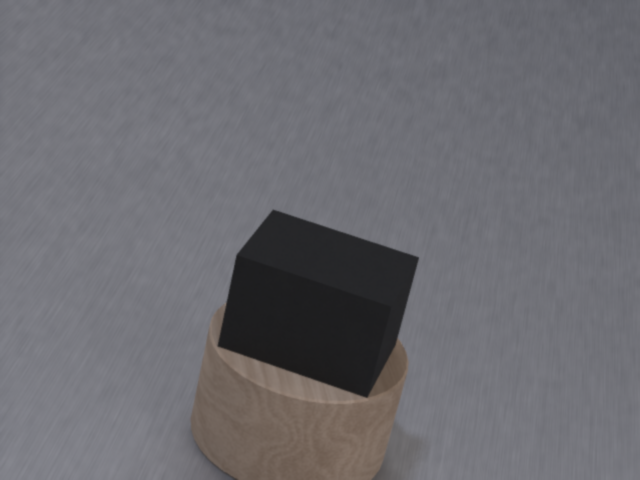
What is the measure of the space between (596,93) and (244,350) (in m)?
0.334

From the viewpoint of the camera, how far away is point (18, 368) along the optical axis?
0.424 meters

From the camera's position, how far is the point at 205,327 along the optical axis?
0.461 meters

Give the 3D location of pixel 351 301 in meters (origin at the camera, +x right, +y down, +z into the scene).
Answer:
(0.007, 0.015, 0.382)

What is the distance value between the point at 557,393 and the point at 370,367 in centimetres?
10.0

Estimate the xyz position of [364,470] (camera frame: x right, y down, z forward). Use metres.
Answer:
(0.011, 0.058, 0.406)

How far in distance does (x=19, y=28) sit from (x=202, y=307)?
200 mm

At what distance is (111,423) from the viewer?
412 mm

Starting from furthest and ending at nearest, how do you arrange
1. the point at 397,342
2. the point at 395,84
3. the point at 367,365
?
the point at 395,84, the point at 397,342, the point at 367,365

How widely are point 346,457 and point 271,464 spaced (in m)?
0.019

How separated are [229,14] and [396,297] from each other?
32.1 centimetres

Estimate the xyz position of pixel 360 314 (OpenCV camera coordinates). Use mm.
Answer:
(10, 18, 383)

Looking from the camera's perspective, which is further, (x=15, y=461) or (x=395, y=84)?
(x=395, y=84)

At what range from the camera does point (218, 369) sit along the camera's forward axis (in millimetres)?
397

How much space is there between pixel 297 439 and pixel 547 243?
0.187m

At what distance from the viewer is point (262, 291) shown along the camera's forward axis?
38.8 cm

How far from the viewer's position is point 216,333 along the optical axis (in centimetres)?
40.3

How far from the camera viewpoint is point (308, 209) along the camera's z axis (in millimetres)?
538

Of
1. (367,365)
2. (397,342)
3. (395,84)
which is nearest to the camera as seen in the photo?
(367,365)

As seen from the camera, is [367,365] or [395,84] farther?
[395,84]

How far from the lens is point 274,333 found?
0.392 metres

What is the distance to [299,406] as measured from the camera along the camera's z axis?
15.25 inches
